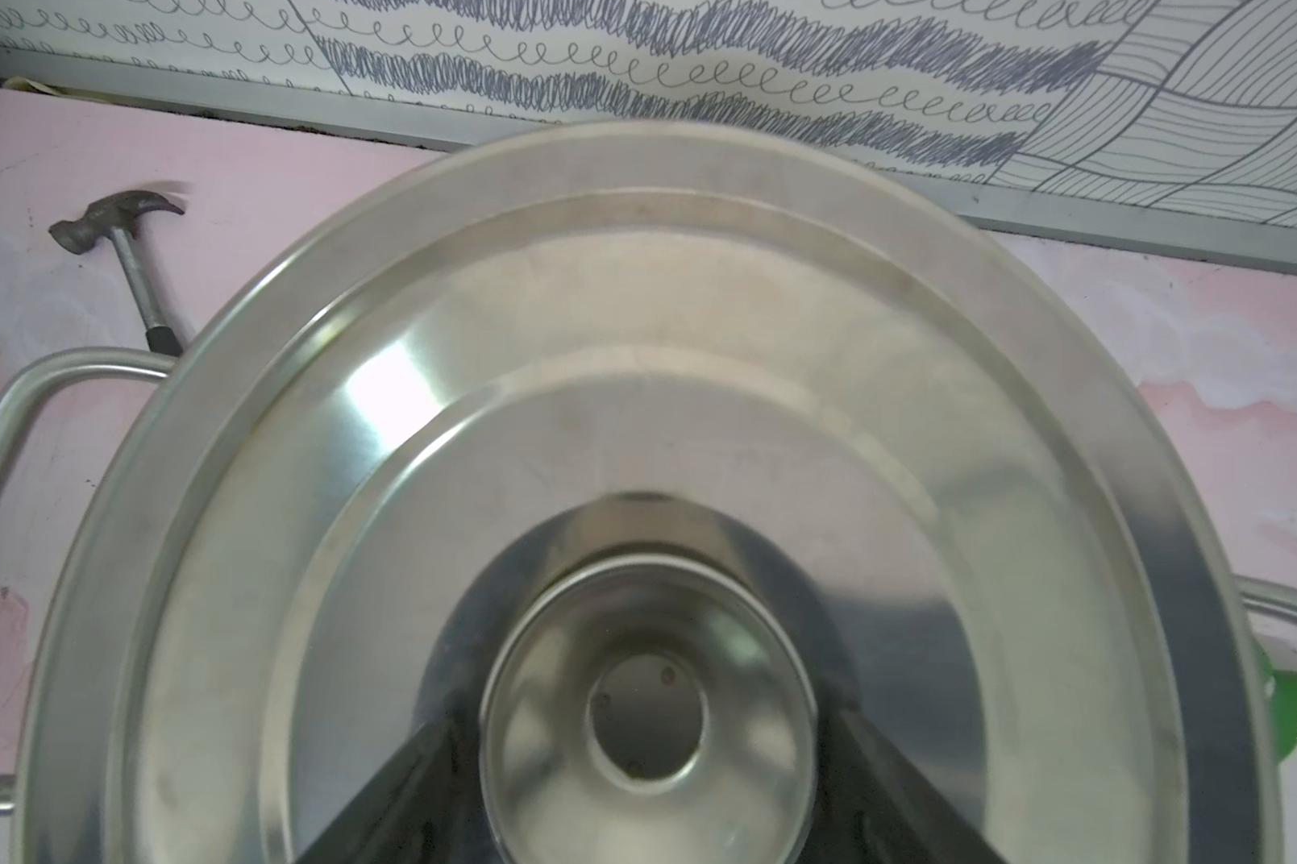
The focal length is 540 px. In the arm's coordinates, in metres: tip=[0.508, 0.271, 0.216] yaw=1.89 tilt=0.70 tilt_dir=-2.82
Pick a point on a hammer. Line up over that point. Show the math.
Hammer: pixel (110, 216)
Spot straight below the gripper: (641, 638)
Offset right in the picture ≈ -0.310 m
Offset up in the picture ≈ 0.217 m
Picture right, in the arm's axes = (cos(yaw), sin(yaw)) = (cos(1.89), sin(1.89)) = (-0.314, 0.949)
Picture up, in the arm's axes = (-sin(yaw), cos(yaw)) = (-0.949, -0.314)
Move = offset right × picture right + offset up × picture up = -0.310 × (-0.314, 0.949) + 0.217 × (-0.949, -0.314) = (-0.109, -0.362) m
New position = tip + move = (0.508, 0.271) + (-0.109, -0.362) = (0.399, -0.091) m
Distance to move = √((-0.109)² + (-0.362)²) = 0.378 m
Lined up before the move (within 0.02 m)? 0.378 ≥ 0.02, so no
